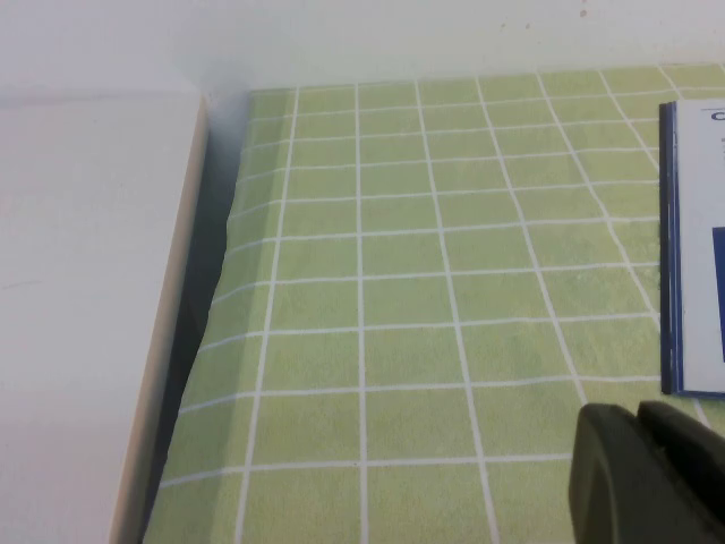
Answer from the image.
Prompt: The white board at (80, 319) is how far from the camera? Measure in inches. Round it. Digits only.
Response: 15

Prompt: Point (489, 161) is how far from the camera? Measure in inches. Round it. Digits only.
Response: 19

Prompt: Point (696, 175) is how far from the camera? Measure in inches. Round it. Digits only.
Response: 18

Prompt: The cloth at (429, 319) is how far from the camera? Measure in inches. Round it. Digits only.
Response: 14

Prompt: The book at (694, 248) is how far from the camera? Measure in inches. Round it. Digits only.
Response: 15

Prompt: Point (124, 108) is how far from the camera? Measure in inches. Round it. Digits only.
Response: 23

